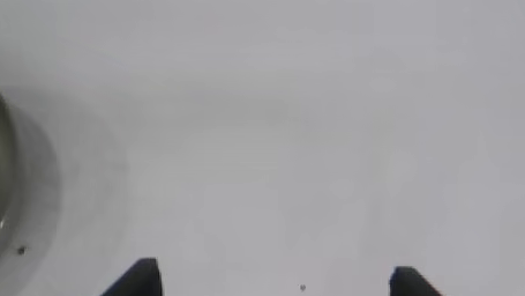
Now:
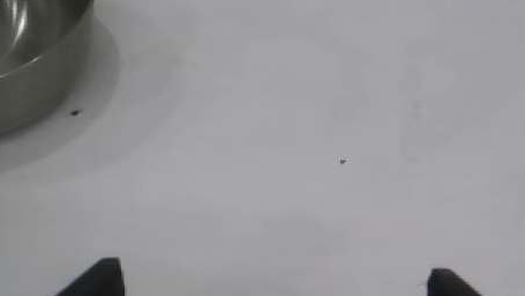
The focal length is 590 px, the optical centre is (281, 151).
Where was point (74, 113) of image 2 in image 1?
[21, 251]
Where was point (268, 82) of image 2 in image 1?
[216, 186]
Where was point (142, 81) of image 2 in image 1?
[86, 198]
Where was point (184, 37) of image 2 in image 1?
[121, 130]
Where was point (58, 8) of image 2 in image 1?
out of view
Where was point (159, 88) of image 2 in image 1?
[105, 206]
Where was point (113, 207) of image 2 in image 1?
out of view
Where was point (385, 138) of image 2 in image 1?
[337, 249]
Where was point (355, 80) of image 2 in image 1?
[304, 173]
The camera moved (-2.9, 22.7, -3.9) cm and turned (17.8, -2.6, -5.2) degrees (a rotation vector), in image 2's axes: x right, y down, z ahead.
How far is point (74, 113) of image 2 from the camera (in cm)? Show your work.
In image 1: (21, 251)
Lens distortion: small
Corrected for the turn = (21, 251) rotated by (-17.8, 2.6, 5.2) degrees = (11, 426)
Parallax in y = 426 − 113 = 313 px
Pixels from centre = 426 − 151 = 275 px
Depth = (focal length × move down − pixels from centre × move ahead) ÷ parallax = (590 × 22.7 − 275 × (-3.9)) ÷ 313 = (13393 − (-1072.5)) ÷ 313 = 14465.5 ÷ 313 = 46.2 cm
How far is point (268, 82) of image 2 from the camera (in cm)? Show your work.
In image 1: (216, 186)
Lens distortion: small
Corrected for the turn = (216, 186) rotated by (-17.8, 2.6, 5.2) degrees = (228, 374)
Parallax in y = 374 − 82 = 292 px
Pixels from centre = 374 − 151 = 223 px
Depth = (focal length × move down − pixels from centre × move ahead) ÷ parallax = (590 × 22.7 − 223 × (-3.9)) ÷ 292 = (13393 − (-869.7)) ÷ 292 = 14262.7 ÷ 292 = 48.8 cm
